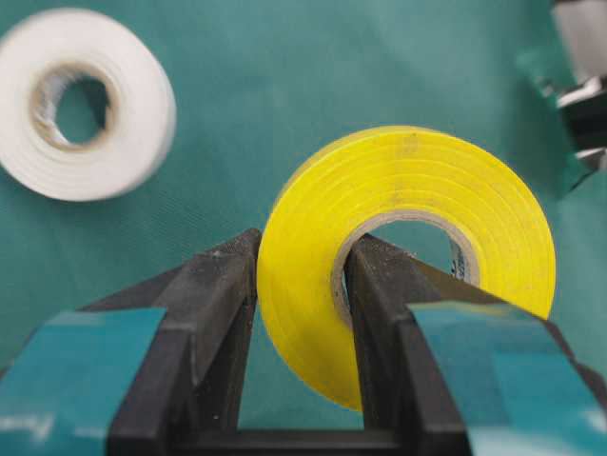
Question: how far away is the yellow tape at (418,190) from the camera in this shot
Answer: Approx. 0.132 m

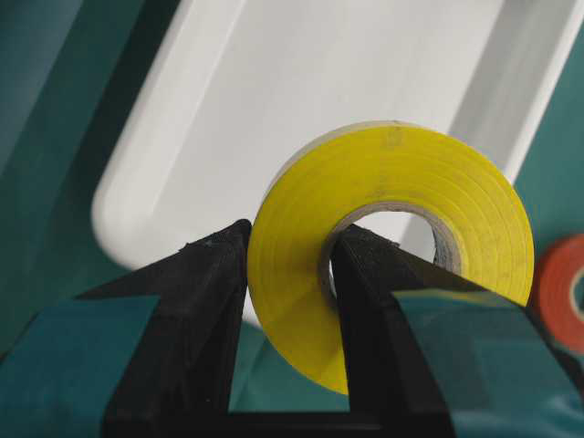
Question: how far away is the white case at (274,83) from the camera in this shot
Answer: Approx. 0.387 m

